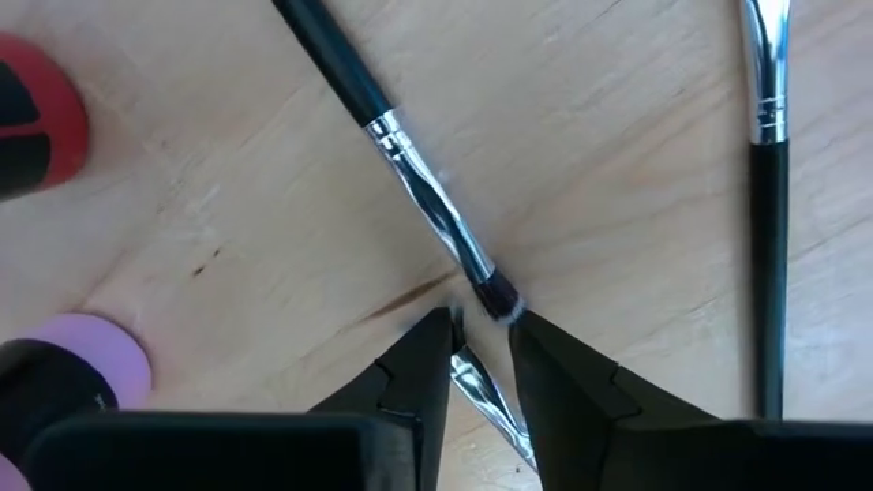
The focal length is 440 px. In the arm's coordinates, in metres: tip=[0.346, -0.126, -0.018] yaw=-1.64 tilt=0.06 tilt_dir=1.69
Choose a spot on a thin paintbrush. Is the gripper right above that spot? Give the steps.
Thin paintbrush: at (480, 389)
Where the gripper would land: (481, 326)
Gap right in the image ≈ 0.000 m
Gap up in the image ≈ -0.014 m
Image right, in the arm's axes = (cos(yaw), sin(yaw)) = (cos(-1.64), sin(-1.64)) = (-0.069, -0.998)
Image up, in the arm's axes = (-sin(yaw), cos(yaw)) = (0.998, -0.069)
Move = gap right · image right + gap up · image up = 0.000 · (-0.069, -0.998) + (-0.014) · (0.998, -0.069) = (-0.014, 0.001) m
New position = tip + move = (0.346, -0.126) + (-0.014, 0.001) = (0.332, -0.125) m
Length of the move = √((-0.014)² + 0.001²) = 0.014 m
Lined up (within 0.02 m)? 0.014 < 0.02, so yes
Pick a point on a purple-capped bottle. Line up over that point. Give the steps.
Purple-capped bottle: at (82, 360)
Where the gripper would land: (481, 326)
Gap right in the image ≈ -0.096 m
Gap up in the image ≈ -0.005 m
Image right, in the arm's axes = (cos(yaw), sin(yaw)) = (cos(-1.64), sin(-1.64)) = (-0.069, -0.998)
Image up, in the arm's axes = (-sin(yaw), cos(yaw)) = (0.998, -0.069)
Move = gap right · image right + gap up · image up = -0.096 · (-0.069, -0.998) + (-0.005) · (0.998, -0.069) = (0.002, 0.096) m
New position = tip + move = (0.346, -0.126) + (0.002, 0.096) = (0.348, -0.030) m
Length of the move = √(0.002² + 0.096²) = 0.096 m
Lined up before the move (within 0.02 m)? 0.096 ≥ 0.02, so no
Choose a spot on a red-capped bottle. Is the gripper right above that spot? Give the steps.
Red-capped bottle: at (40, 115)
Where the gripper would land: (481, 326)
Gap right in the image ≈ -0.086 m
Gap up in the image ≈ 0.052 m
Image right, in the arm's axes = (cos(yaw), sin(yaw)) = (cos(-1.64), sin(-1.64)) = (-0.069, -0.998)
Image up, in the arm's axes = (-sin(yaw), cos(yaw)) = (0.998, -0.069)
Move = gap right · image right + gap up · image up = -0.086 · (-0.069, -0.998) + 0.052 · (0.998, -0.069) = (0.058, 0.082) m
New position = tip + move = (0.346, -0.126) + (0.058, 0.082) = (0.404, -0.044) m
Length of the move = √(0.058² + 0.082²) = 0.100 m
Lined up (within 0.02 m)? 0.100 ≥ 0.02, so no
